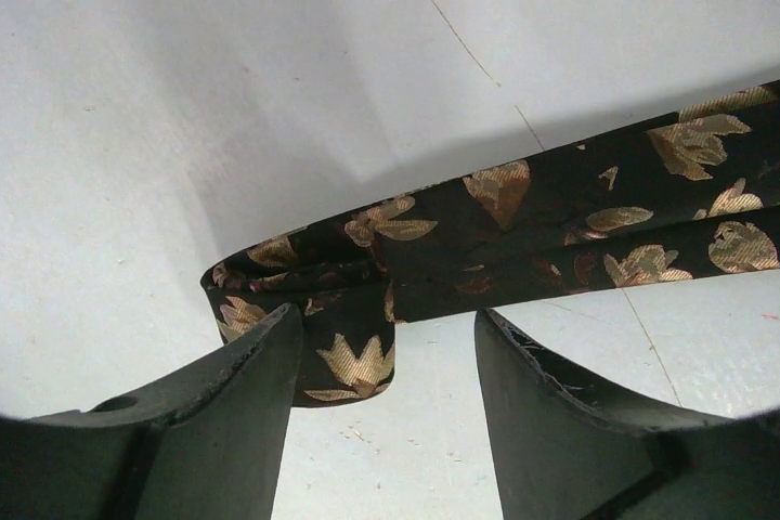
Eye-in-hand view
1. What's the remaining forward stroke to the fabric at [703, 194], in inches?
1.0
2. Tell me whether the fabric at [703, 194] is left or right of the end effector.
right
